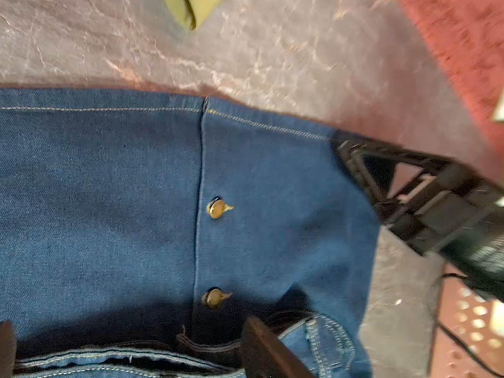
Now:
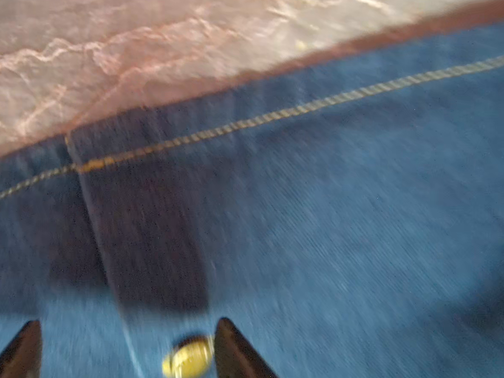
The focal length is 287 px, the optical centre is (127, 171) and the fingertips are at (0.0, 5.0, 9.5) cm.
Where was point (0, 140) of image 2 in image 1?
[172, 88]
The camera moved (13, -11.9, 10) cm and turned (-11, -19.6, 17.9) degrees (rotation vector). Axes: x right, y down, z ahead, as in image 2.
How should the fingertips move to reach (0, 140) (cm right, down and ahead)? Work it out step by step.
Same point in image 1: (172, 88)
Lens distortion: small
Without the rotation = (172, 88) rotated by (11, 19.6, -17.9) degrees = (246, -19)
Shift in x = 246 - 0 = 246 px
Pixels from centre = 246 - 127 = 119 px
Depth = (focal length × move right - pixels from centre × move ahead) / shift = (287 × 13 - 119 × 10) / 246 = (3731 - 1190) / 246 = 2541 / 246 = 10.3 cm
Right of the camera = (x - centre x) × depth / focal length = (0 - 127) × 10.3 / 287 = -4.6 cm
Down from the camera = (y - centre y) × depth / focal length = (140 - 171) × 10.3 / 287 = -1.1 cm
Offset = (right, down, depth) - fingertips = (-4.6, -1.1, 10.3) - (0.0, 5.0, 9.5) = (-4.6, -6.1, 0.8) cm
If I closed now, would that point be between the fingertips? no
